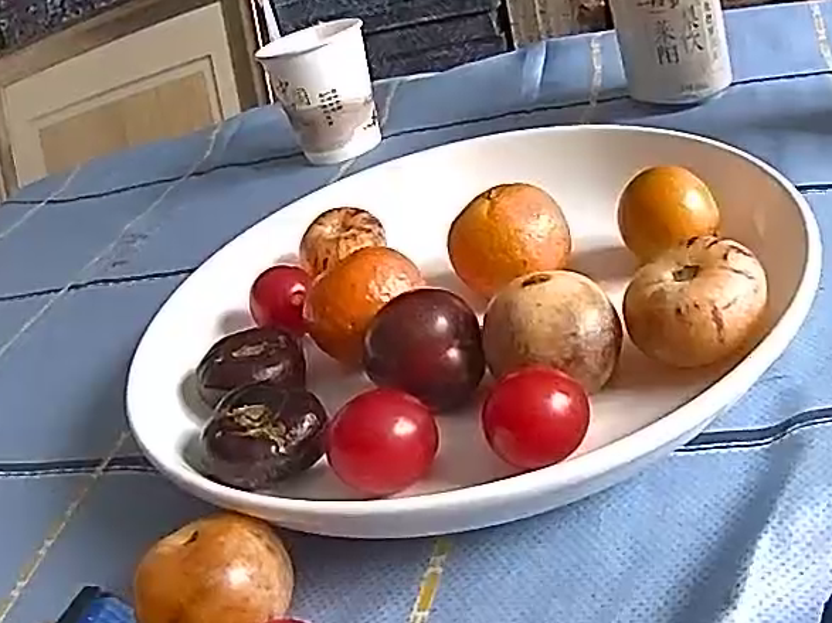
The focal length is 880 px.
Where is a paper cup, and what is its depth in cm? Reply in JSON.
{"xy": [315, 65], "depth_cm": 52.8}
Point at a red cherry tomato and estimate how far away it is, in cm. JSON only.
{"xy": [535, 411], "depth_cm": 24.3}
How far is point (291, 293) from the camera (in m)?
0.348
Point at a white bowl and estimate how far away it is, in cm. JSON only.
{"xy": [583, 167], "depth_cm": 40.0}
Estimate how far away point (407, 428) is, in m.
0.252
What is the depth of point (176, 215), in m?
0.569
